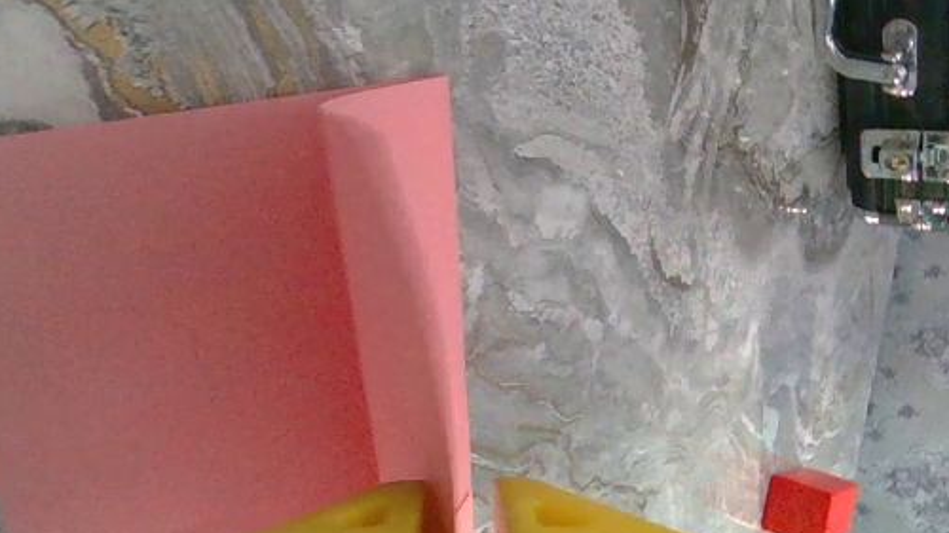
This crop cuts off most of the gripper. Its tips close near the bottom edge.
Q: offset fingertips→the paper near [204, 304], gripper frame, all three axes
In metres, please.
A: Left 0.040 m; up 0.012 m; forward 0.032 m.
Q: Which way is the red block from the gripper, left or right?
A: Right.
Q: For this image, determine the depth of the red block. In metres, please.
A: Around 0.369 m.
